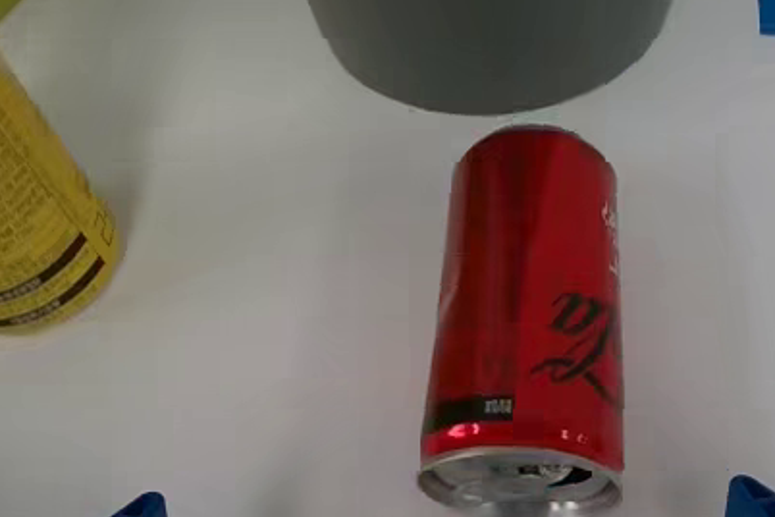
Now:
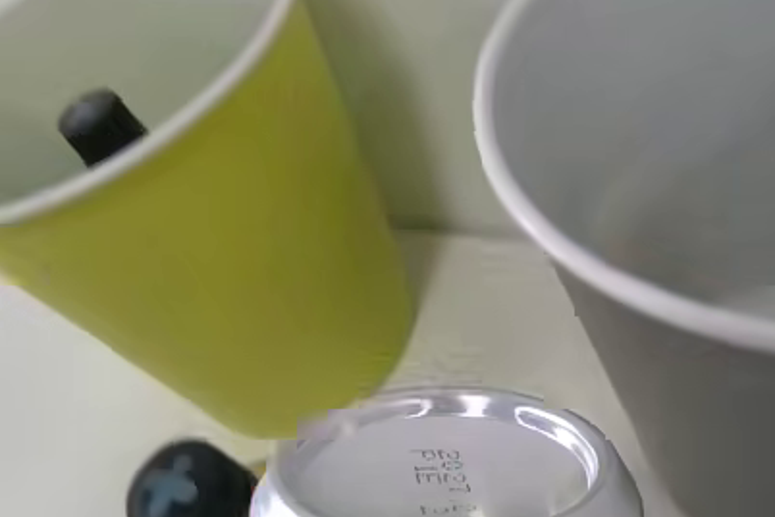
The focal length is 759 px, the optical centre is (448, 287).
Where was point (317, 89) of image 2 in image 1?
out of view
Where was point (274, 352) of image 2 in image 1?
out of view
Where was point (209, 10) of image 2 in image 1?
out of view
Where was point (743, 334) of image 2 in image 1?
out of view
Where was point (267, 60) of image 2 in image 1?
out of view
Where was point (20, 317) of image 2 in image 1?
out of view
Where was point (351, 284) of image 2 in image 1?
out of view
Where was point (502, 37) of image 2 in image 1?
out of view
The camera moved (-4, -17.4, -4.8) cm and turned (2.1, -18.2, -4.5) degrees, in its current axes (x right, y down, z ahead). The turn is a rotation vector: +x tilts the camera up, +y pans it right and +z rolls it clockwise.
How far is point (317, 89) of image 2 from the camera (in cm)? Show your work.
In image 1: out of view, so can't triangulate
Depth ≈ 34.3 cm
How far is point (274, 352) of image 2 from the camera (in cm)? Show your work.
In image 1: out of view, so can't triangulate
Depth ≈ 38.1 cm
